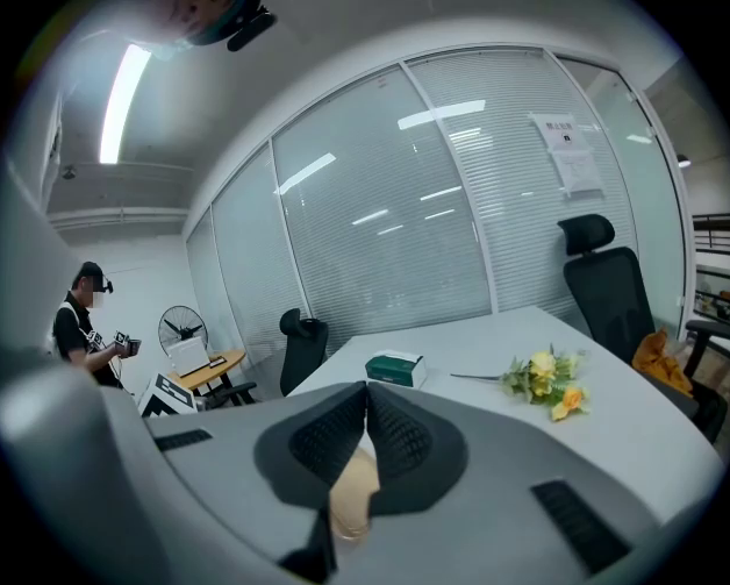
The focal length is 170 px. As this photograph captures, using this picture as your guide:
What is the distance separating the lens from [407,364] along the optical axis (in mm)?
439

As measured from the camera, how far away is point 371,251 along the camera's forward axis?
0.931 metres

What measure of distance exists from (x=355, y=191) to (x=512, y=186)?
32.01 inches

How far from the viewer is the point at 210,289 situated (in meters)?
1.706

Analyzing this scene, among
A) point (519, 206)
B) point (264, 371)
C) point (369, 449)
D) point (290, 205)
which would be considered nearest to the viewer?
point (369, 449)

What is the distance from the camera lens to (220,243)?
4.850 ft

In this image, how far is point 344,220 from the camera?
0.953 m

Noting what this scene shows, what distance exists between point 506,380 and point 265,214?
62.48 inches

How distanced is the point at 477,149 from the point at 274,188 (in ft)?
4.268

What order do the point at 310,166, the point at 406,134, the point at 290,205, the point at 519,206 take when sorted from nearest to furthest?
the point at 519,206, the point at 406,134, the point at 310,166, the point at 290,205

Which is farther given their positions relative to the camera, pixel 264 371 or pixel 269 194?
pixel 264 371

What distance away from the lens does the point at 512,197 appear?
2.031 feet

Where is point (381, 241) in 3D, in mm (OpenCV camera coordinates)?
(88, -271, 900)

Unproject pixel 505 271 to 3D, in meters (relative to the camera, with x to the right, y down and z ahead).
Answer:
(0.668, -0.101, 0.698)

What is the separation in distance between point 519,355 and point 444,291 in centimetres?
47.4

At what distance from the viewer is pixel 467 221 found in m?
0.726

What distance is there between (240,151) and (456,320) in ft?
7.423

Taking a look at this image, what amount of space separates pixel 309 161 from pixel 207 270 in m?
1.779

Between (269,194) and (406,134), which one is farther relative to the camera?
(269,194)

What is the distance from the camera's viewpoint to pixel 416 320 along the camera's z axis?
90.6cm

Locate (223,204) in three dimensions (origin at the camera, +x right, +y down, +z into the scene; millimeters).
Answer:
(-1420, -886, 1376)

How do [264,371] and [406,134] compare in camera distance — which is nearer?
[406,134]

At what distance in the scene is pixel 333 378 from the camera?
61.3 cm
